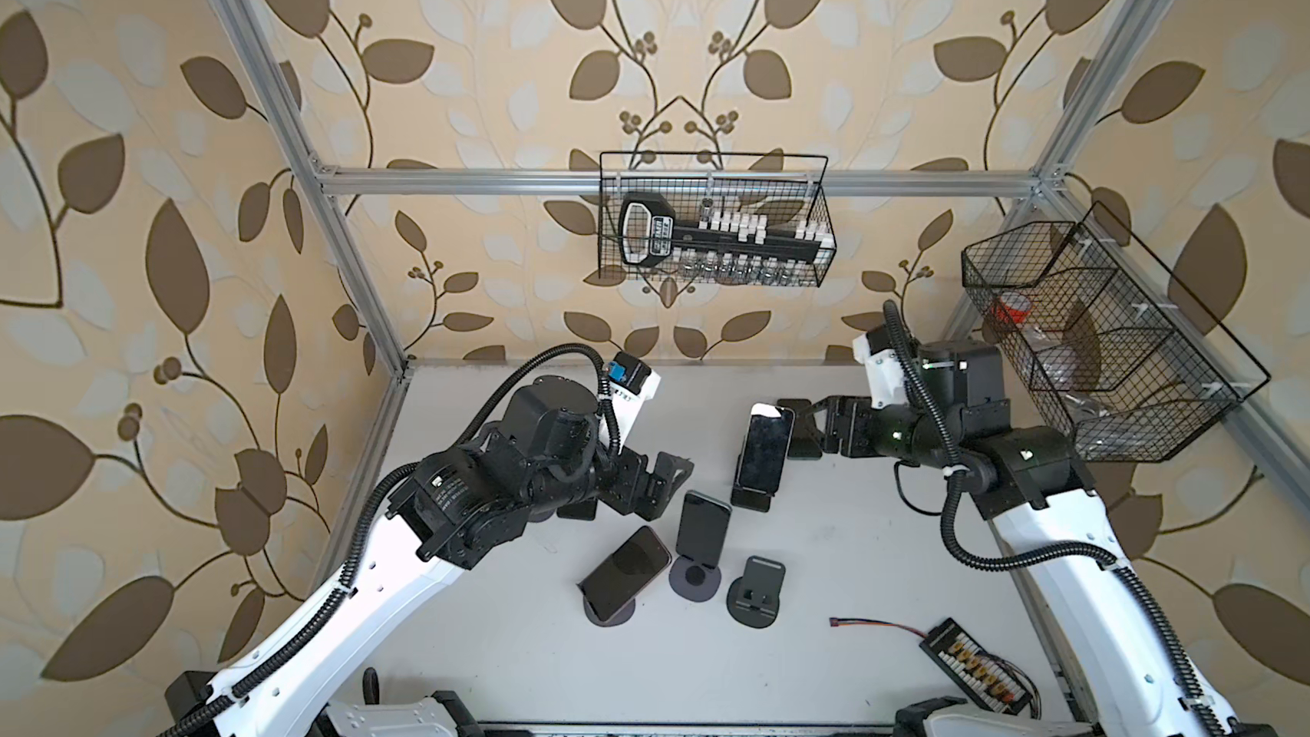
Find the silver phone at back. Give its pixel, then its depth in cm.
(761, 468), 95.4 cm
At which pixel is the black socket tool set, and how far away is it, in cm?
(651, 234), 86.3 cm
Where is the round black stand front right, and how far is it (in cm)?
(745, 600), 84.5 cm
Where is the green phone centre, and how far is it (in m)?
(706, 520), 0.797 m
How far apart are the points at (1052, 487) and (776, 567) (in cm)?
42.7
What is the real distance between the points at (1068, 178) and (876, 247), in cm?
29.2
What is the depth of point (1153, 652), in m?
0.397
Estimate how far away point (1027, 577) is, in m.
0.970
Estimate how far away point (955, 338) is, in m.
1.191
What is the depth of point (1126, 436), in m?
0.656
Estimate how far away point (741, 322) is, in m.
1.183
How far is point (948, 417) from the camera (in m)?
0.509
